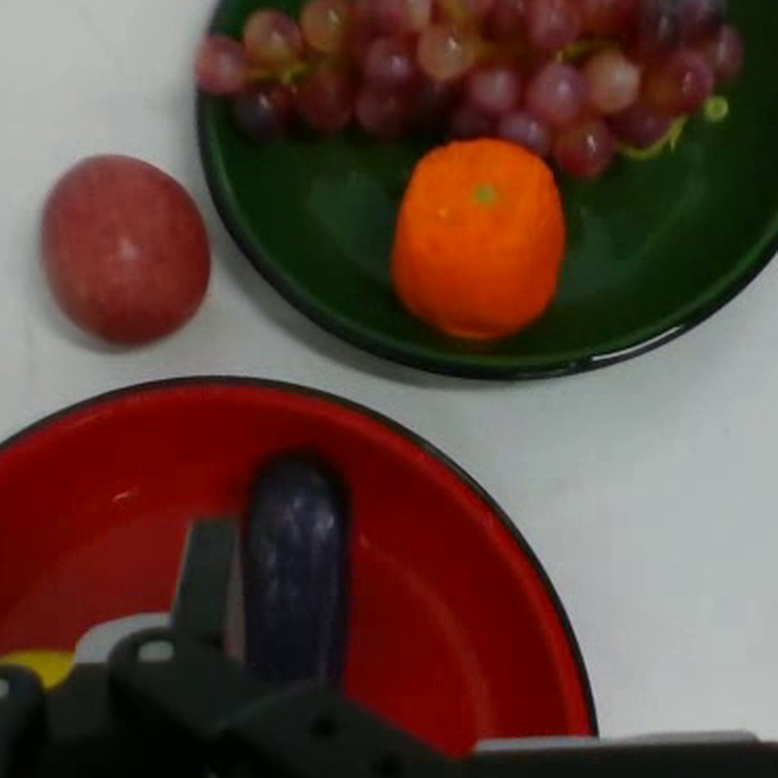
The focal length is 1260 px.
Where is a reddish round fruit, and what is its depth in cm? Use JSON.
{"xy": [122, 246], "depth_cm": 41.7}
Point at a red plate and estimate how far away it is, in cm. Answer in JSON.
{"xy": [15, 498], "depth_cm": 42.6}
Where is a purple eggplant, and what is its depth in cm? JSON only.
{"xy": [296, 563], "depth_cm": 39.2}
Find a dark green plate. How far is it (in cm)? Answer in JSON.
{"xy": [311, 204], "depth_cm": 47.0}
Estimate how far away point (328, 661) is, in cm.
38.9
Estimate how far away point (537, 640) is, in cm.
39.0
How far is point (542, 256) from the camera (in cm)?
42.1
